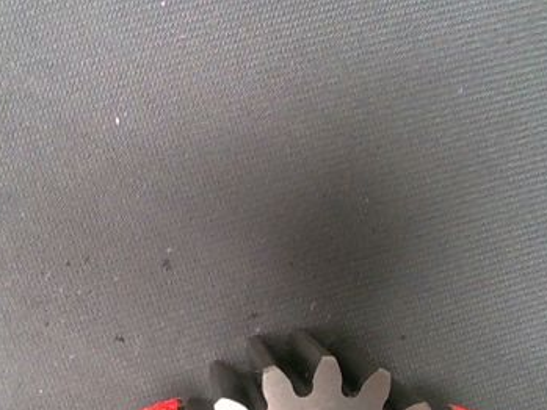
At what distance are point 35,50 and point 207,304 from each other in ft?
0.17

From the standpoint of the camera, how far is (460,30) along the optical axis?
4.58 inches

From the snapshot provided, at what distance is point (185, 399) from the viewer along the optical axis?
106 mm

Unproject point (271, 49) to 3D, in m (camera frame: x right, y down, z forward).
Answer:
(0.000, -0.027, 0.111)

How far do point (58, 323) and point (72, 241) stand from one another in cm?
1.5

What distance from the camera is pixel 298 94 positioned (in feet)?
0.37

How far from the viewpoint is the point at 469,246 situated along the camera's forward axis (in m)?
0.12

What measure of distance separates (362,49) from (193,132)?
3.4 centimetres

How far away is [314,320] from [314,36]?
0.05 metres

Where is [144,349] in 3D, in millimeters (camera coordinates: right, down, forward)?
(-23, 26, 106)

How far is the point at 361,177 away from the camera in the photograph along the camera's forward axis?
0.371 ft

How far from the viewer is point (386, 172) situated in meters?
0.11

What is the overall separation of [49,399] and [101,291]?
21 mm

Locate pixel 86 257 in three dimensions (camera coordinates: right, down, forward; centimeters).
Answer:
(-3.3, 0.9, 10.6)

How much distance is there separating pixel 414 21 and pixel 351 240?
0.04m

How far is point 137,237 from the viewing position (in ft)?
0.35

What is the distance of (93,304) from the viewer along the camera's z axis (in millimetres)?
105

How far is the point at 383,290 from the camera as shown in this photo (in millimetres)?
113
